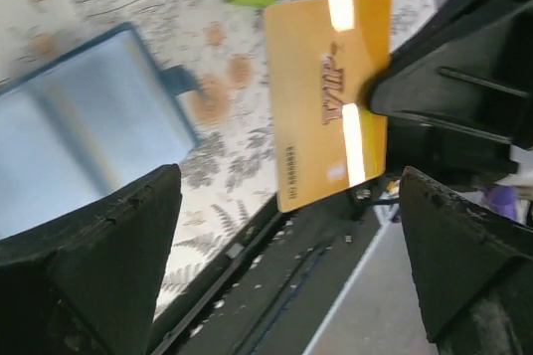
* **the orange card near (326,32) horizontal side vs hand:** right
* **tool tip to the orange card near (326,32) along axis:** 4.3 cm
